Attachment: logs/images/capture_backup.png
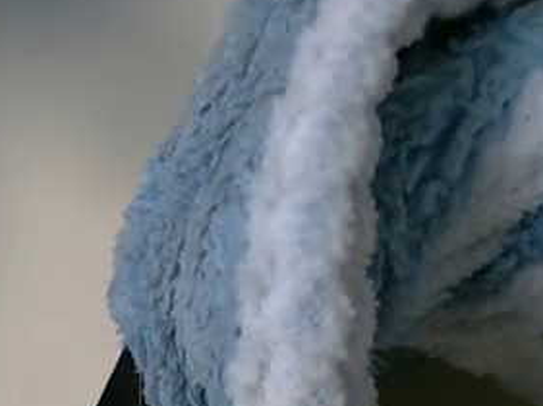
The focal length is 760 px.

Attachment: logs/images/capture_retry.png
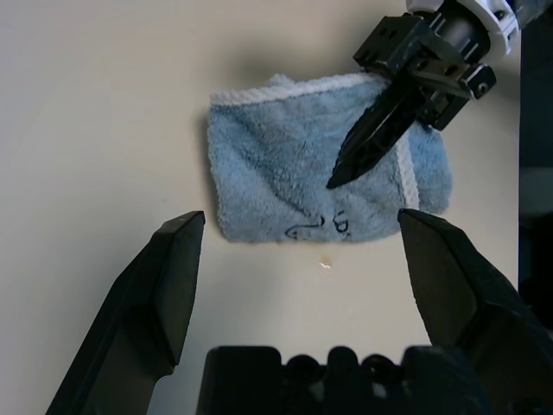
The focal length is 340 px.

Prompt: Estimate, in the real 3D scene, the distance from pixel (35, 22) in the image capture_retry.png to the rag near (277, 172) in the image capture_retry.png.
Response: Approximately 22.9 centimetres.

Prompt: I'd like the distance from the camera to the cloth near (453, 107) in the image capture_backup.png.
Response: It's roughly 10.2 centimetres from the lens.

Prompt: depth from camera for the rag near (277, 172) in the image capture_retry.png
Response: I'd estimate 21.9 centimetres.

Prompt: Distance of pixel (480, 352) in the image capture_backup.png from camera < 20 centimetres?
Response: yes

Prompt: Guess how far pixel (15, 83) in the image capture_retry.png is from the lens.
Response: Close to 24.4 centimetres.

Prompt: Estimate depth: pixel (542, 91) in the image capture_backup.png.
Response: Roughly 10.0 centimetres.

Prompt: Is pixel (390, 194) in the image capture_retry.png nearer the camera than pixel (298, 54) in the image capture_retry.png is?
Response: yes

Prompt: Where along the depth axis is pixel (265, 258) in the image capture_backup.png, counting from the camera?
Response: Approximately 7.8 centimetres.

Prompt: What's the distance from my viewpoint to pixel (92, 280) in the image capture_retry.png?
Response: It's 20.9 centimetres away.

